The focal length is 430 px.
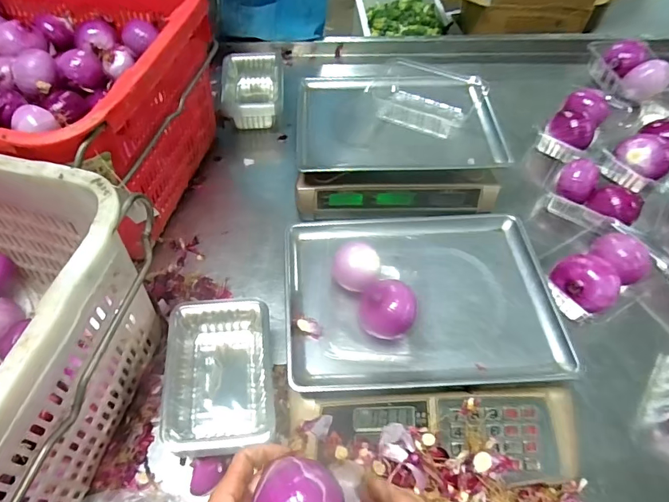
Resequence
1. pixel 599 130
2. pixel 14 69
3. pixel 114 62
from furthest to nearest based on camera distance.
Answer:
pixel 599 130, pixel 114 62, pixel 14 69

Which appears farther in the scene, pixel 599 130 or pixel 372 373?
pixel 599 130

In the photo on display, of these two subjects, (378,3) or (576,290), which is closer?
(576,290)

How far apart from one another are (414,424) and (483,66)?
0.842 metres

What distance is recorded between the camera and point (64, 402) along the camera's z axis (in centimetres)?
39.4

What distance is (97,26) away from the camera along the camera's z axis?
719 mm

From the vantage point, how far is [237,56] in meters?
0.890

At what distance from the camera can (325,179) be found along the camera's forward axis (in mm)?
716

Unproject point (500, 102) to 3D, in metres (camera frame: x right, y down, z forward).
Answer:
(0.357, -0.323, 0.975)

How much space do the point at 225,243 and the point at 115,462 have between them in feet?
1.175

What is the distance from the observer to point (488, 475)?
19.78 inches

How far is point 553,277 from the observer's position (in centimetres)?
66.2

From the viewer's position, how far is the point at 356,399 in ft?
1.693

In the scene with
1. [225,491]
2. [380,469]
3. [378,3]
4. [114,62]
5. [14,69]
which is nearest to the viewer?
[225,491]

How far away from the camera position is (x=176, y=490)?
52.1 cm

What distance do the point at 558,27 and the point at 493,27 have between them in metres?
0.220

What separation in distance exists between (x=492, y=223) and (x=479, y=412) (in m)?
0.262

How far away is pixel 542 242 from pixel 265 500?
2.298 ft

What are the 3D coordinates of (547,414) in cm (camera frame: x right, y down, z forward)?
(24.8, 19.2, 53.2)

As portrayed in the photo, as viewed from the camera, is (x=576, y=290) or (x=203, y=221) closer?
(x=576, y=290)

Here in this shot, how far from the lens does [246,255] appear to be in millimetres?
709

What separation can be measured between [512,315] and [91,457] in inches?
21.08

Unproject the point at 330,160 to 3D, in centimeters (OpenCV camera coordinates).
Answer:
(-0.8, -15.1, 71.8)
